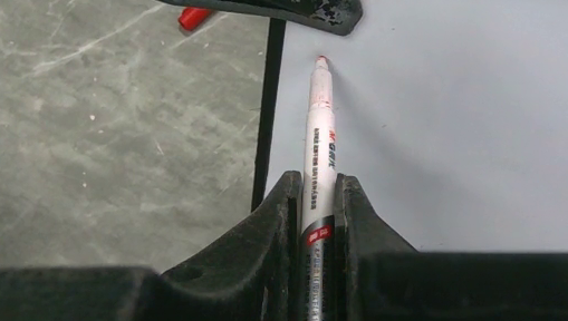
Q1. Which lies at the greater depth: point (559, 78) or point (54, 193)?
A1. point (54, 193)

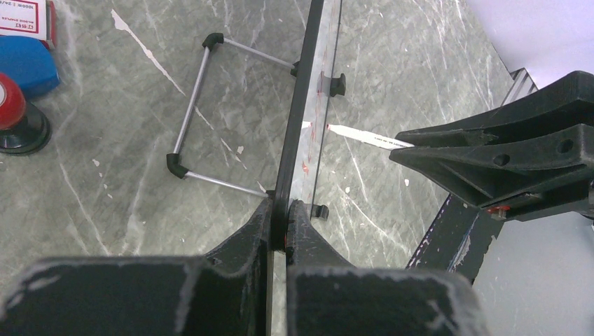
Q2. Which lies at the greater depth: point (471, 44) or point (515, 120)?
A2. point (471, 44)

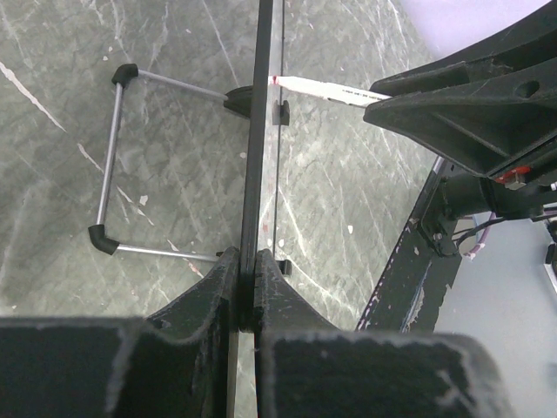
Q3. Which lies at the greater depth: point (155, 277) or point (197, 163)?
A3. point (197, 163)

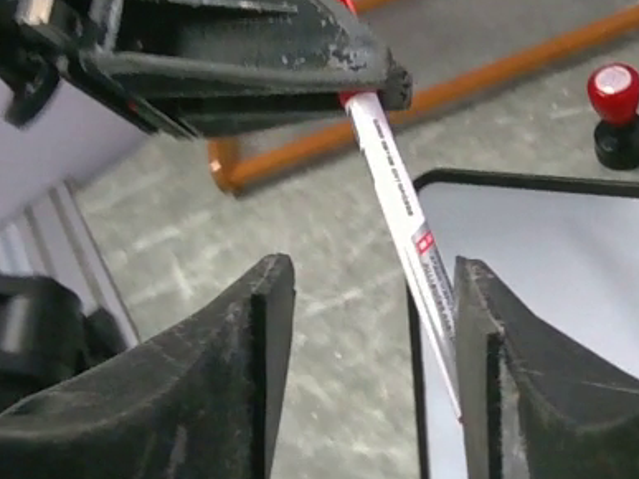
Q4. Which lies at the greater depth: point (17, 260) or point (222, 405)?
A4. point (17, 260)

